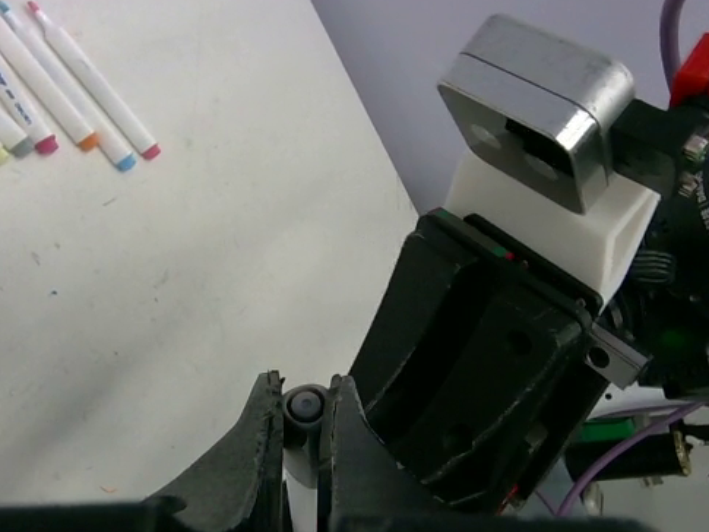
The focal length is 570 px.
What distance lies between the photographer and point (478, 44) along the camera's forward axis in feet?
0.455

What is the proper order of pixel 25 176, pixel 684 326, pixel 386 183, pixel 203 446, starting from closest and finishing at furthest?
1. pixel 684 326
2. pixel 25 176
3. pixel 203 446
4. pixel 386 183

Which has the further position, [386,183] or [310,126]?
[386,183]

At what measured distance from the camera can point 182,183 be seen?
40.6 cm

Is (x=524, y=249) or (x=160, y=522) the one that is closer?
(x=160, y=522)

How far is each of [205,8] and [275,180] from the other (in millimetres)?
154

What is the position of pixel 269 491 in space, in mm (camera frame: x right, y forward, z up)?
(-11, 75, -30)

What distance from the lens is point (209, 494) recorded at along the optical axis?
0.239ft

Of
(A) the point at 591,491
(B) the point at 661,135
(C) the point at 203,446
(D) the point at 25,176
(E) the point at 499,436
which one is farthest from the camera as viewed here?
(A) the point at 591,491

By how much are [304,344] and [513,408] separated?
333 mm

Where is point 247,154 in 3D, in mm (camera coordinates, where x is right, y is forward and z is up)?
(-89, 478, 93)

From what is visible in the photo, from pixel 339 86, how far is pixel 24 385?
0.473m

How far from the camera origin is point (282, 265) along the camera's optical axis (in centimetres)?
47.7

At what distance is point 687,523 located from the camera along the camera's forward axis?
74.89 inches

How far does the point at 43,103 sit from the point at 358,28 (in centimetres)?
44.3

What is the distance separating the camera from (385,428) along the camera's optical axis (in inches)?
6.95

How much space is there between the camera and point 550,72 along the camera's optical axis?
0.128 m

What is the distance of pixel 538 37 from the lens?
13.3 cm

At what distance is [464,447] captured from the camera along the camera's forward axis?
0.161 meters

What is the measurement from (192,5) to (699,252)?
0.428 meters

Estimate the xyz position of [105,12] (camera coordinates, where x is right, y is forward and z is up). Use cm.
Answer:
(-17.0, 39.1, 17.3)

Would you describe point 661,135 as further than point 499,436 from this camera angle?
No

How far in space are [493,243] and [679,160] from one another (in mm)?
56
